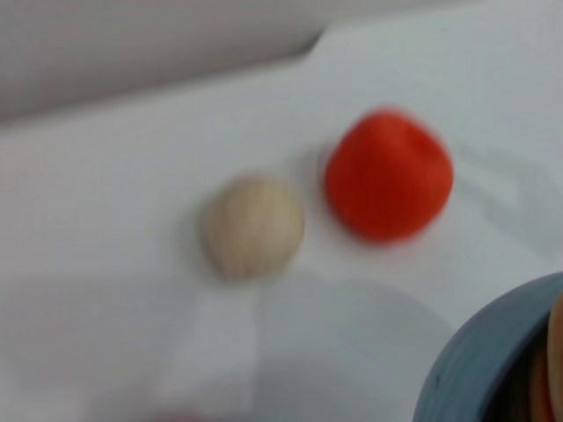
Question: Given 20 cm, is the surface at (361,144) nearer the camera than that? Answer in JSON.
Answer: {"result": false}

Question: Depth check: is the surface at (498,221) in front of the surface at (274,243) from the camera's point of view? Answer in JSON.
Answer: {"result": false}

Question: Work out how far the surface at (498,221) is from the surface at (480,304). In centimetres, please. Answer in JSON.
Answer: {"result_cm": 7.9}

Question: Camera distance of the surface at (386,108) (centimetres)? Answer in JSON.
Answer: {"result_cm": 44.1}

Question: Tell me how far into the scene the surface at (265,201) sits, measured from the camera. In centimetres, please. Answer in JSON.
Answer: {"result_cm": 29.7}

